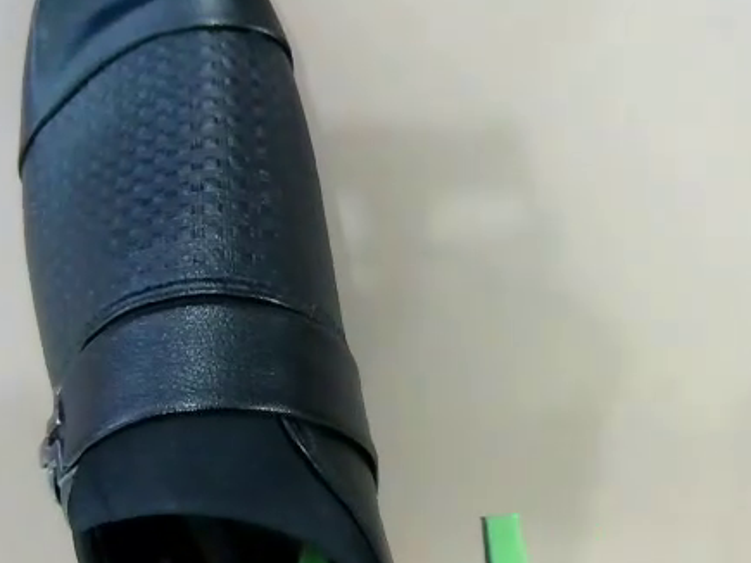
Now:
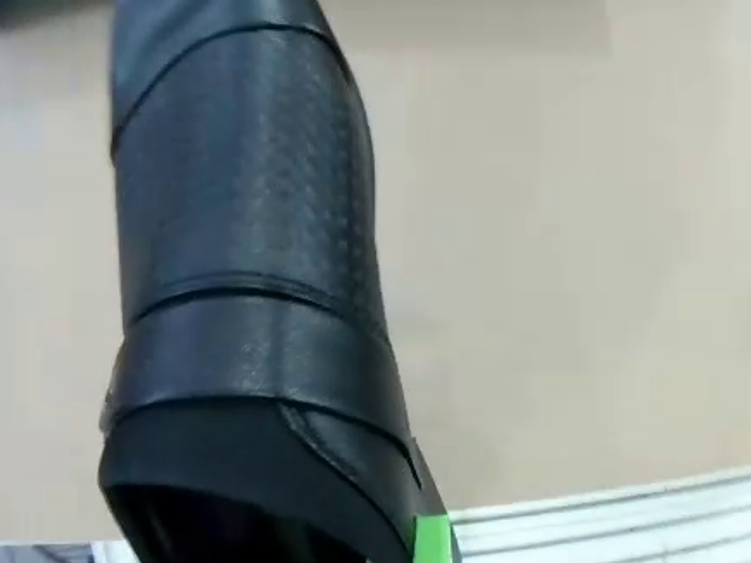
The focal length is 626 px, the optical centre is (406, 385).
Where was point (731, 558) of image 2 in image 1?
out of view
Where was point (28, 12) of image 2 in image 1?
out of view
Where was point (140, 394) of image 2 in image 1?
on the gripper
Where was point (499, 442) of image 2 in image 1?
out of view
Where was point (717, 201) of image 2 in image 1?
[474, 207]
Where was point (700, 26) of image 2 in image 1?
out of view
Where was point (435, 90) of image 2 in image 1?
out of view
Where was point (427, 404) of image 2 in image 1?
out of view
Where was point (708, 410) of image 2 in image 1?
out of view
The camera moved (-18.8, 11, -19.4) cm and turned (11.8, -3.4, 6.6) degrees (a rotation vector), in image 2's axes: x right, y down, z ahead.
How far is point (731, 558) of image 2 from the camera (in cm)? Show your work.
Match in image 1: out of view, so can't triangulate
Depth ≈ 55.6 cm
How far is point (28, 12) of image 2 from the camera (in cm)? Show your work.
Match in image 1: out of view, so can't triangulate
Depth ≈ 34.3 cm
